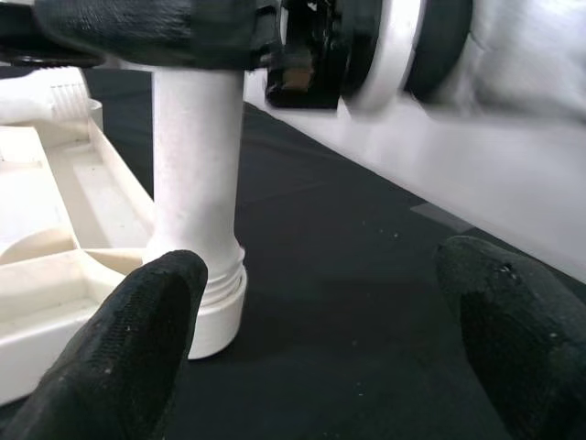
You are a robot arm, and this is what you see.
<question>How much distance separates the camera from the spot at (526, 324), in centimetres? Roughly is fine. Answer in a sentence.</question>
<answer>The spot at (526, 324) appears at a camera distance of 7 centimetres.</answer>
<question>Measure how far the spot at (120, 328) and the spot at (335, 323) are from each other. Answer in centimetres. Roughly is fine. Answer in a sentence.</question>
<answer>The estimated distance from the spot at (335, 323) to the spot at (120, 328) is 19 centimetres.</answer>
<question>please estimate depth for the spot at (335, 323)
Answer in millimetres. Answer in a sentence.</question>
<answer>The estimated depth of the spot at (335, 323) from the camera is 242 millimetres.</answer>
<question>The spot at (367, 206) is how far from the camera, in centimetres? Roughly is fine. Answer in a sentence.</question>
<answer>The distance between the lens and the spot at (367, 206) is 39 centimetres.</answer>
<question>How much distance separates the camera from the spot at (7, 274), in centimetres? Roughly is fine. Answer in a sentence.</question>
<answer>Looking through the camera, the spot at (7, 274) is about 18 centimetres away.</answer>
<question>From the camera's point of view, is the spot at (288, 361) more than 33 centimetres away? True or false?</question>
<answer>False.</answer>
